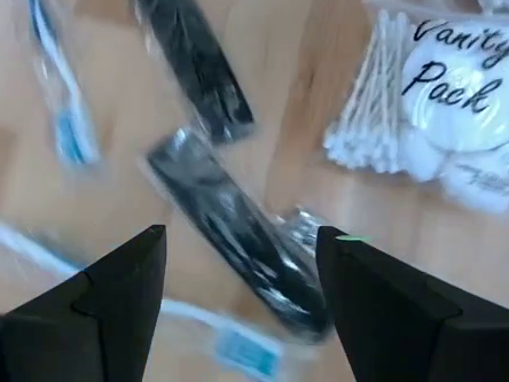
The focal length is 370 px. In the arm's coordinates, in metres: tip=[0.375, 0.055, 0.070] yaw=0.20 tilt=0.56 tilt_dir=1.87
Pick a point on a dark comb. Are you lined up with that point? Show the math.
Dark comb: pixel (235, 227)
Going straight down, the gripper lands at: (236, 246)
Offset right in the picture: about 0.000 m
Offset up in the picture: about 0.009 m
Picture right, in the arm's axes = (cos(yaw), sin(yaw)) = (cos(0.20), sin(0.20)) = (0.980, 0.199)
Picture up, in the arm's axes = (-sin(yaw), cos(yaw)) = (-0.199, 0.980)
Move = offset right * picture right + offset up * picture up = 0.000 * (0.980, 0.199) + 0.009 * (-0.199, 0.980) = (-0.002, 0.009) m
New position = tip + move = (0.375, 0.055) + (-0.002, 0.009) = (0.373, 0.064) m
Distance to move = sqrt((-0.002)^2 + 0.009^2) = 0.009 m
Lined up (within 0.02 m)? 0.009 < 0.02, so yes
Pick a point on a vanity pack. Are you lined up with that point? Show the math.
Vanity pack: pixel (464, 90)
Going straight down, the gripper lands at: (236, 246)
Offset right in the picture: about 0.103 m
Offset up in the picture: about 0.069 m
Picture right, in the arm's axes = (cos(yaw), sin(yaw)) = (cos(0.20), sin(0.20)) = (0.980, 0.199)
Picture up, in the arm's axes = (-sin(yaw), cos(yaw)) = (-0.199, 0.980)
Move = offset right * picture right + offset up * picture up = 0.103 * (0.980, 0.199) + 0.069 * (-0.199, 0.980) = (0.087, 0.088) m
New position = tip + move = (0.375, 0.055) + (0.087, 0.088) = (0.462, 0.143) m
Distance to move = sqrt(0.087^2 + 0.088^2) = 0.124 m
Lined up (within 0.02 m)? 0.124 >= 0.02, so no
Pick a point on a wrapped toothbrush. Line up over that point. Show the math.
Wrapped toothbrush: pixel (59, 79)
Going straight down, the gripper lands at: (236, 246)
Offset right in the picture: about -0.100 m
Offset up in the picture: about 0.093 m
Picture right, in the arm's axes = (cos(yaw), sin(yaw)) = (cos(0.20), sin(0.20)) = (0.980, 0.199)
Picture up, in the arm's axes = (-sin(yaw), cos(yaw)) = (-0.199, 0.980)
Move = offset right * picture right + offset up * picture up = -0.100 * (0.980, 0.199) + 0.093 * (-0.199, 0.980) = (-0.117, 0.071) m
New position = tip + move = (0.375, 0.055) + (-0.117, 0.071) = (0.258, 0.126) m
Distance to move = sqrt((-0.117)^2 + 0.071^2) = 0.137 m
Lined up to begin with (within 0.02 m)? 0.137 >= 0.02, so no
